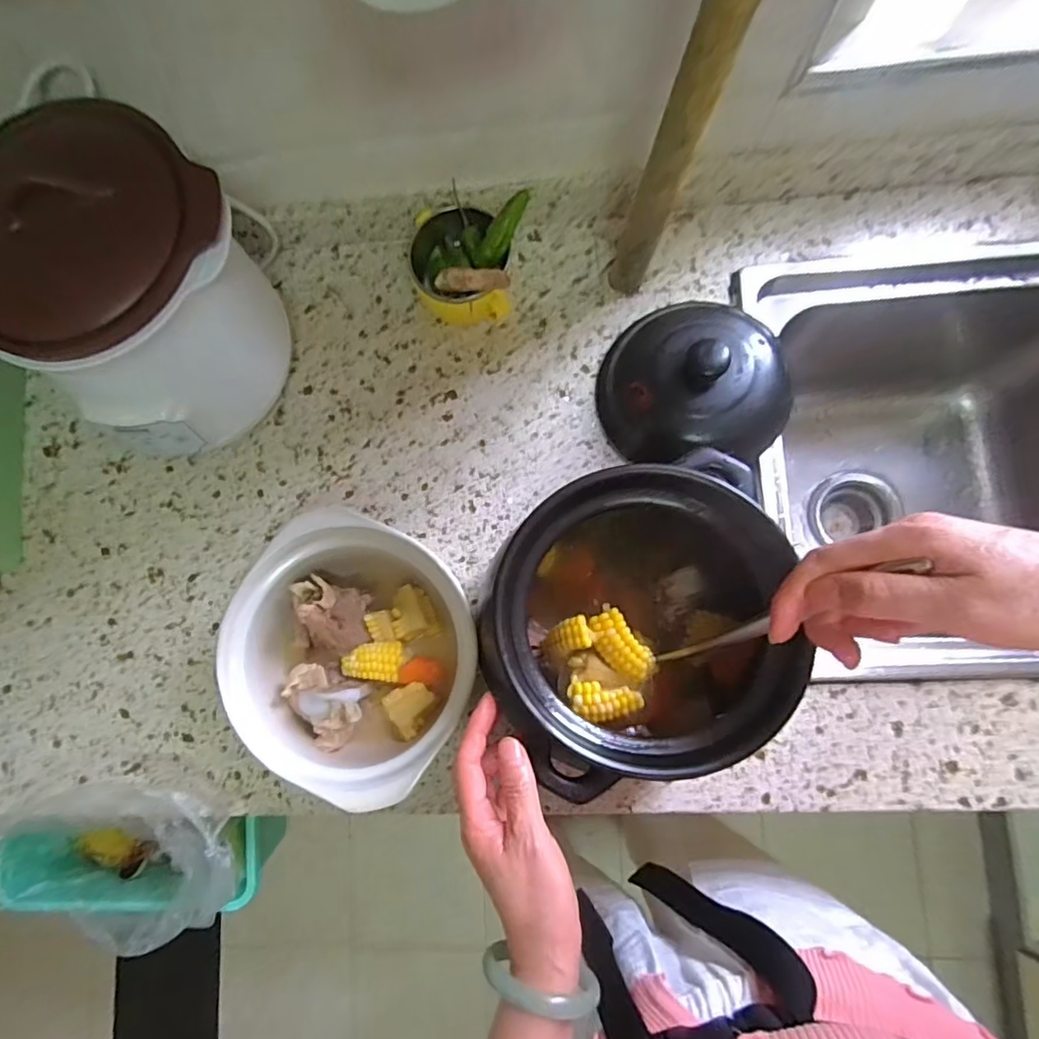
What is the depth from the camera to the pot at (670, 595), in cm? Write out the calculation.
Edges: (592, 472), (589, 801)
Physical size parallel to the image plane ≈ 25.2 cm
Apparent size = √((592 − 589)² + (801 − 472)²) = 329 px
Focal length ≈ 570 px
Distance = focal length × physical size ÷ apparent size = 570 × 25.2 ÷ 329 = 43.7 cm
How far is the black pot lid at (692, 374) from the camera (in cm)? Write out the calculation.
Edges: (595, 386), (791, 386)
Physical size parallel to the image plane ≈ 17.8 cm
Apparent size = 791 − 595 = 196 px
Distance = focal length × physical size ÷ apparent size = 570 × 17.8 ÷ 196 = 51.8 cm
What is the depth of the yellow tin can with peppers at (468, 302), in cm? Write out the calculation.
Edges: (465, 208), (465, 327)
Physical size parallel to the image plane ≈ 11.7 cm
Apparent size = 327 − 208 = 119 px
Distance = focal length × physical size ÷ apparent size = 570 × 11.7 ÷ 119 = 56.0 cm
